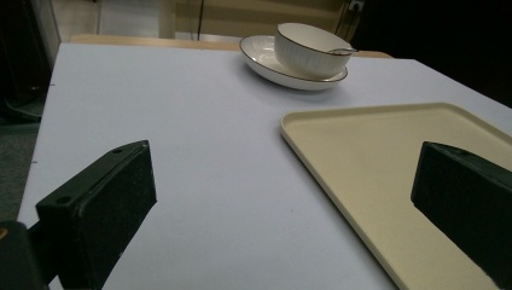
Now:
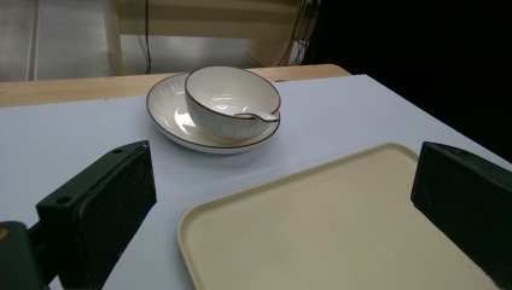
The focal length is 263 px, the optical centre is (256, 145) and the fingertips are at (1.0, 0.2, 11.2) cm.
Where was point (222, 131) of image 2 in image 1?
[308, 64]
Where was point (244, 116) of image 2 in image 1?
[328, 52]
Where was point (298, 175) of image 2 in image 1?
[366, 111]
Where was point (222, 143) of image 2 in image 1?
[305, 77]
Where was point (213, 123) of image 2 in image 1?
[301, 57]
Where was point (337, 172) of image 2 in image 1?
[397, 115]
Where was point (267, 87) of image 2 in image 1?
[339, 41]
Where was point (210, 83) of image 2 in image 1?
[295, 34]
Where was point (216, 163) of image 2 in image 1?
[296, 97]
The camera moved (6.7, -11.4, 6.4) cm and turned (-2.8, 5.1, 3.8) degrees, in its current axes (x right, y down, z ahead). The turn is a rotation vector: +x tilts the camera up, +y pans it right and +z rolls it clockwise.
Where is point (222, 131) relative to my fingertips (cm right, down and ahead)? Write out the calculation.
Match in image 1: (308, 64)
Lens distortion: small
Corrected for the turn = (308, 64) rotated by (2.8, -5.1, -3.8) degrees = (279, 48)
Shift in y = 48 − 131 = -83 px
Pixels from centre = 48 − 145 = -97 px
Depth = (focal length × move down − pixels from centre × move ahead) / shift = (263 × (-11.4) − (-97) × 6.4) / (-83) = (-2998.2 − (-620.8)) / (-83) = -2377.4 / (-83) = 28.6 cm
Right of the camera = (x − centre x) × depth / focal length = (222 − 256) × 28.6 / 263 = -3.7 cm
Down from the camera = (y − centre y) × depth / focal length = (131 − 145) × 28.6 / 263 = -1.5 cm
From the fingertips = (right, down, depth) − fingertips = (-3.7, -1.5, 28.6) − (1.0, 0.2, 11.2) = (-4.7, -1.7, 17.4) cm
Between the fingers? no
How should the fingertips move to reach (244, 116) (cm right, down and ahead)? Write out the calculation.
Match in image 1: (328, 52)
Lens distortion: small
Corrected for the turn = (328, 52) rotated by (2.8, -5.1, -3.8) degrees = (298, 35)
Shift in y = 35 − 116 = -81 px
Pixels from centre = 35 − 145 = -110 px
Depth = (focal length × move down − pixels from centre × move ahead) / shift = (263 × (-11.4) − (-110) × 6.4) / (-81) = (-2998.2 − (-704)) / (-81) = -2294.2 / (-81) = 28.3 cm
Right of the camera = (x − centre x) × depth / focal length = (244 − 256) × 28.3 / 263 = -1.3 cm
Down from the camera = (y − centre y) × depth / focal length = (116 − 145) × 28.3 / 263 = -3.1 cm
From the fingertips = (right, down, depth) − fingertips = (-1.3, -3.1, 28.3) − (1.0, 0.2, 11.2) = (-2.3, -3.3, 17.1) cm
Between the fingers? no
